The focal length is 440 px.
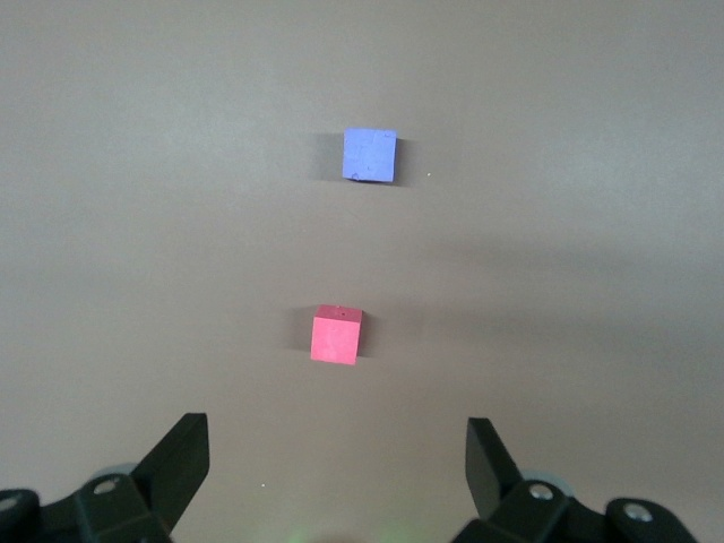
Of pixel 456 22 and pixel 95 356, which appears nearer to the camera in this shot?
pixel 456 22

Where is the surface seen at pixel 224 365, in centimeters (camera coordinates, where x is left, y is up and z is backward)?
(20.8, -13.2, -64.5)

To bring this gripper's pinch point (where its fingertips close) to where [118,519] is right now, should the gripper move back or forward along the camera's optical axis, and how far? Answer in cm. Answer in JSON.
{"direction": "back", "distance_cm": 6.7}

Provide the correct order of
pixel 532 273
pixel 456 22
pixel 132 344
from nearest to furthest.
pixel 456 22, pixel 532 273, pixel 132 344

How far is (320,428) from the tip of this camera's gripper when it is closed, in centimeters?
52.7

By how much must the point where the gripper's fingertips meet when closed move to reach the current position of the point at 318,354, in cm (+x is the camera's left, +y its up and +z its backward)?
(5.2, -4.1, -41.2)

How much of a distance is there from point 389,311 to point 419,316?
4.2 centimetres

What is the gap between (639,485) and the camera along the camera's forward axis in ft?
2.18

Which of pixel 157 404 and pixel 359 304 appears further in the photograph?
pixel 157 404

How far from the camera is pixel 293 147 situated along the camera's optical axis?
1.901 feet

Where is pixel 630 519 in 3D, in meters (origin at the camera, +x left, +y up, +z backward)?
(-0.058, -0.053, -0.095)

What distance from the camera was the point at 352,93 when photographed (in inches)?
22.21

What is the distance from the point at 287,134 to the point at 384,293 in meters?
0.25

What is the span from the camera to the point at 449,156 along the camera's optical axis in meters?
0.58

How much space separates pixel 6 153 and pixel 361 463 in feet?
2.19

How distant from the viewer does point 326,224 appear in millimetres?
599

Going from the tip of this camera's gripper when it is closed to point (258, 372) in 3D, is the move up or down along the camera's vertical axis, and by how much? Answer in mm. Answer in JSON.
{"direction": "down", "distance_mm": 80}

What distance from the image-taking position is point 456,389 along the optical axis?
64.2 centimetres

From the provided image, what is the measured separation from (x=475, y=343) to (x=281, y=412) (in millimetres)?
306

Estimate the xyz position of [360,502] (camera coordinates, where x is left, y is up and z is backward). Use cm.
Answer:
(0.8, -35.6, -68.5)

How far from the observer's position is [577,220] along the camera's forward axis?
58.8 cm

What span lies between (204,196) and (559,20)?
0.51m

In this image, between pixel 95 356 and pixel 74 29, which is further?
pixel 95 356

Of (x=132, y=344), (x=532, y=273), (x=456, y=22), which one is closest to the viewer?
(x=456, y=22)

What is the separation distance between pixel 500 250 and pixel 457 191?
0.10 meters

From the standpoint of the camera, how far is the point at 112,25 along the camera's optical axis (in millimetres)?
556

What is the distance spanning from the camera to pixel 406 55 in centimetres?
55.3
